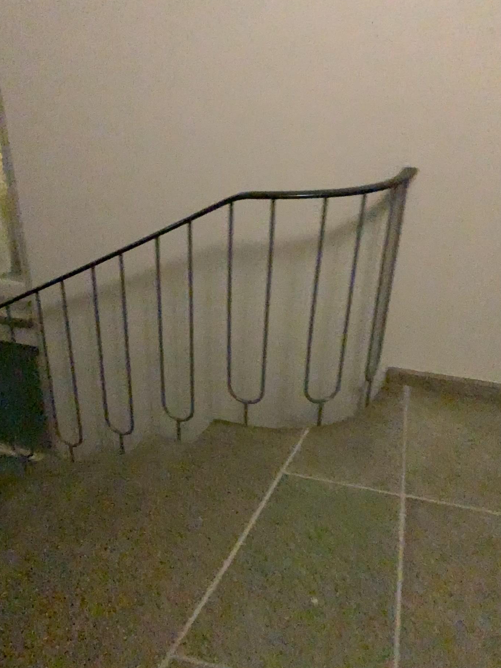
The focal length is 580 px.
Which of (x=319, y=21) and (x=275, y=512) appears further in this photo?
(x=319, y=21)

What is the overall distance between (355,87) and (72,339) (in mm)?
1759

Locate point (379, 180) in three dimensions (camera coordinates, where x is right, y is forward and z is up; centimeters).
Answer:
(48, 216, 57)

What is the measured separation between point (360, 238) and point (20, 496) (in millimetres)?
1848

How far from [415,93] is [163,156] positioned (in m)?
1.00

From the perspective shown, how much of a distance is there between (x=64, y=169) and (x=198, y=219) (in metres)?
0.67

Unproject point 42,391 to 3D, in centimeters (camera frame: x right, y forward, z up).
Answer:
(-102, 286, -28)

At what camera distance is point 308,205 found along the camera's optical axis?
2.31 metres

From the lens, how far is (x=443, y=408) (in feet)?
7.83

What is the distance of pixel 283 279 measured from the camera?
7.97 feet

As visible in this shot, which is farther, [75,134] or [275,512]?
[75,134]

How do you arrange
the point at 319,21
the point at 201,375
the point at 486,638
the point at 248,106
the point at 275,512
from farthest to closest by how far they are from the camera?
the point at 201,375
the point at 248,106
the point at 319,21
the point at 275,512
the point at 486,638

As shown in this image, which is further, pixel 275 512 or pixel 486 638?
pixel 275 512

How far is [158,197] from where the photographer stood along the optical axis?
2.45 metres

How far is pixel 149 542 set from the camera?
1740 millimetres

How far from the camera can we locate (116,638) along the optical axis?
1469mm

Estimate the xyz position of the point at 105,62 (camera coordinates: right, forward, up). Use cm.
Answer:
(-56, 225, 105)

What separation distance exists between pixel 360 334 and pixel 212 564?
114 centimetres

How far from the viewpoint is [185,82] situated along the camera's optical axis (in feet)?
7.20

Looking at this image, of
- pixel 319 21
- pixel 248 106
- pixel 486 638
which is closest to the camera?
pixel 486 638

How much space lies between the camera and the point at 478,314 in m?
2.30

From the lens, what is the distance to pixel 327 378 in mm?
2446

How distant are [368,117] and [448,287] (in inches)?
28.4
